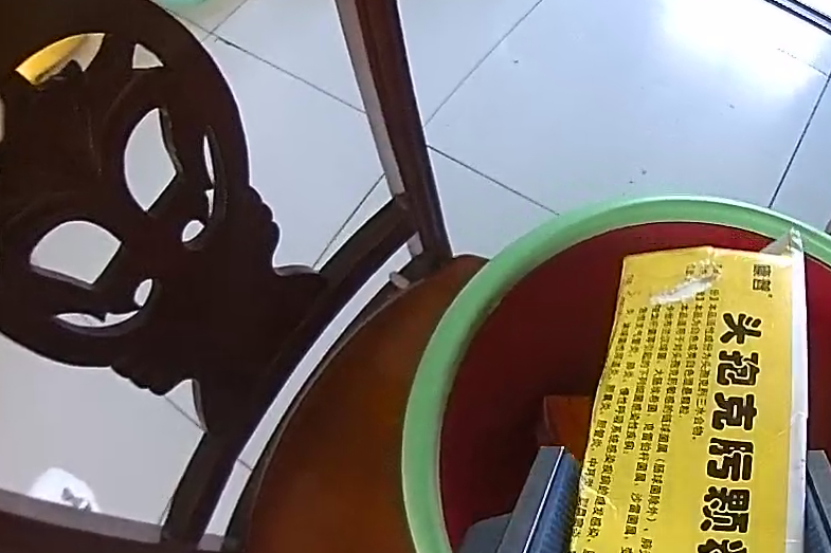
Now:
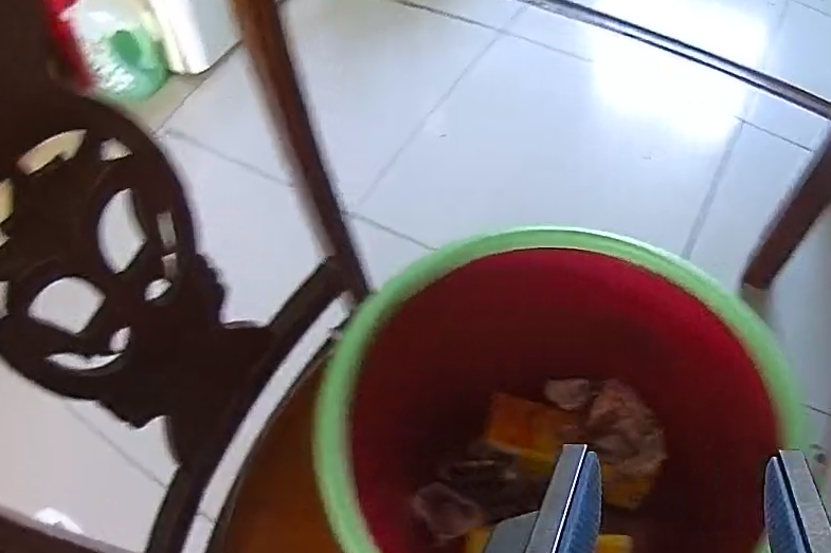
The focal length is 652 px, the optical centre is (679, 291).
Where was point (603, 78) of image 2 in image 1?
[688, 18]
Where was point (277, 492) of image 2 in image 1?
[321, 453]
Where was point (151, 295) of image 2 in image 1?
[186, 238]
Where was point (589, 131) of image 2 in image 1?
[671, 72]
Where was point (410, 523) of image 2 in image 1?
hidden
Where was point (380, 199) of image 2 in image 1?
[445, 125]
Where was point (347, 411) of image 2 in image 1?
[442, 420]
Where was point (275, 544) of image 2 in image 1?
[313, 516]
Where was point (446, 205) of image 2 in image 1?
[514, 137]
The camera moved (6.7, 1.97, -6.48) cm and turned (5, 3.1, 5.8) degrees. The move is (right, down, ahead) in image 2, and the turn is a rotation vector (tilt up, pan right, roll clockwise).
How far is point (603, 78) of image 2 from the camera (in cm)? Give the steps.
Match in image 1: (688, 18)
Lens distortion: too large to triangulate
Depth ≈ 139.2 cm
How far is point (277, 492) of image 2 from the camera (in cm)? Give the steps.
Match in image 1: (321, 453)
Lens distortion: too large to triangulate
Depth ≈ 48.6 cm
